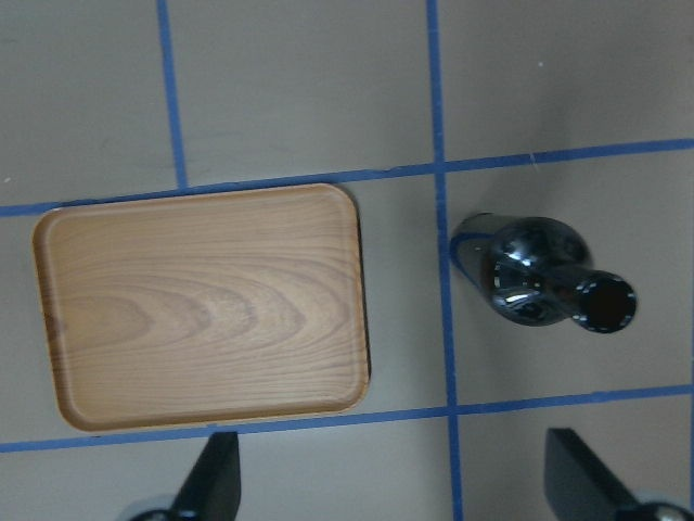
Relative to the gripper's fingertips, what are the x, y and z of the bottle? Camera axes x right, y down, z forward; units m. (0.097, -0.056, 0.147)
